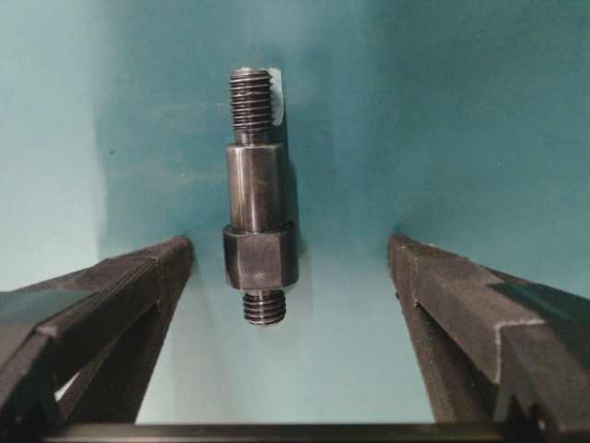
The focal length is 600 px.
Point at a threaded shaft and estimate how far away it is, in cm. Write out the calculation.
Location: (265, 308)
Edge pixels: (245, 308), (285, 307)
Size in the image = √((285 − 245)² + (308 − 307)²) = 40 px
Physical size ≈ 1.1 cm
Distance = focal length × physical size / size in the image = 600 × 1.1 / 40 = 16.5 cm
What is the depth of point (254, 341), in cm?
17.9
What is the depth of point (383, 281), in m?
0.17
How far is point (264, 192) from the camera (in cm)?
15.4
